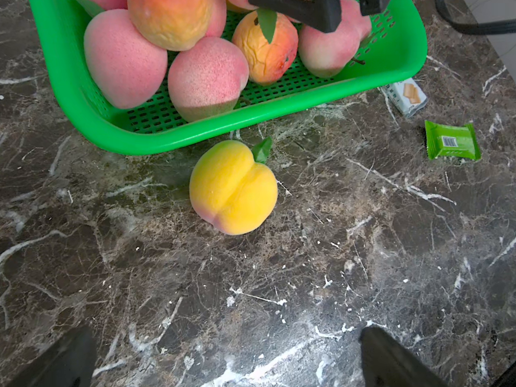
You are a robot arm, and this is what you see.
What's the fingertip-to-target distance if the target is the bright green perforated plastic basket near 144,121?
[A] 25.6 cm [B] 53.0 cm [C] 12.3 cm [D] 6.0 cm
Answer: A
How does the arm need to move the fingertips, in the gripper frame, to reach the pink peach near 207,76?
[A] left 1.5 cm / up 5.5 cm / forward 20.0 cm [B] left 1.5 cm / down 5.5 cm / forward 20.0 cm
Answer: A
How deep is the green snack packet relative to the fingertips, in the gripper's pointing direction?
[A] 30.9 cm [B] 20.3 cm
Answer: A
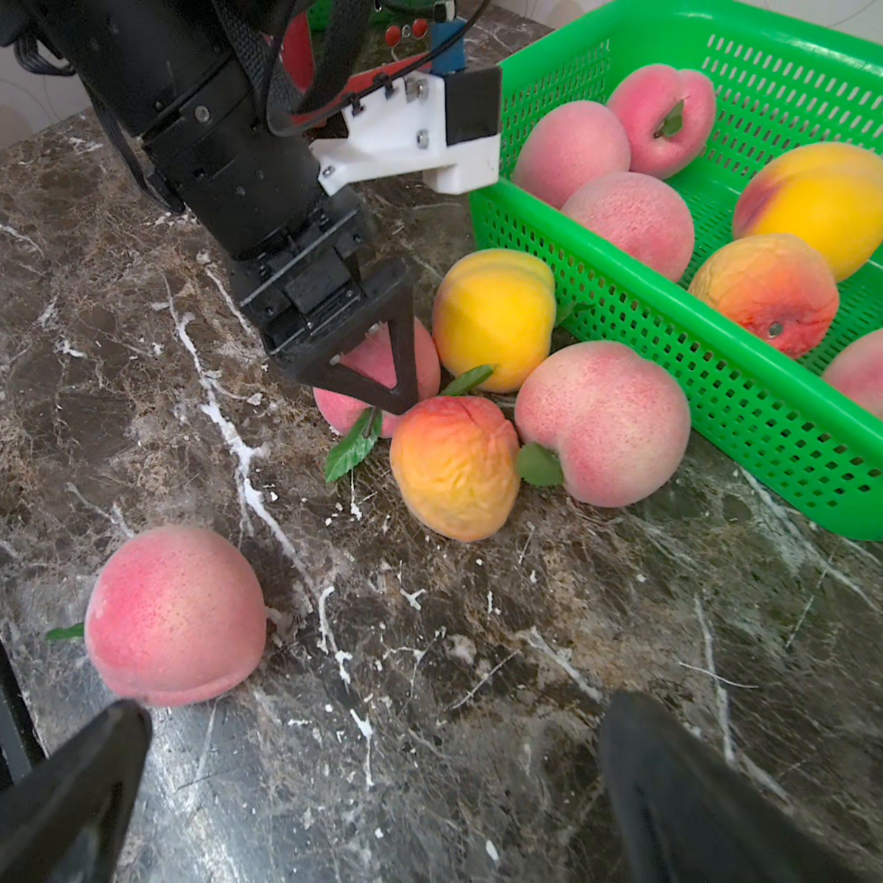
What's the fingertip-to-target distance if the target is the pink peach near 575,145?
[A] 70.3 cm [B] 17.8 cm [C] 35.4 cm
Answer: C
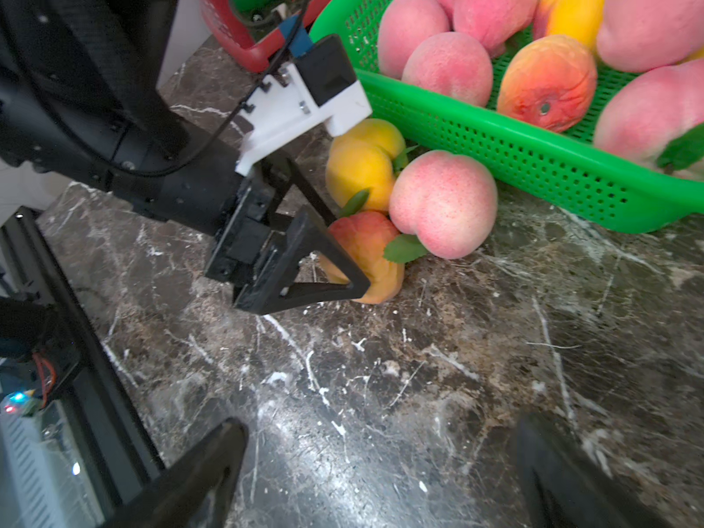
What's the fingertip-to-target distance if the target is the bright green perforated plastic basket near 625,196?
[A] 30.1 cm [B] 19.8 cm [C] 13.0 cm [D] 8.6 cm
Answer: B
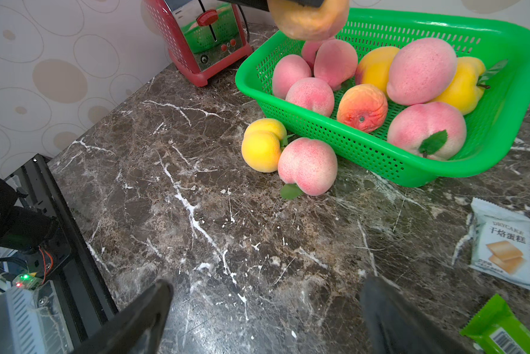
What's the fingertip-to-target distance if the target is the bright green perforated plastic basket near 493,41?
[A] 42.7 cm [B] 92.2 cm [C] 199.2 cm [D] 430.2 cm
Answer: A
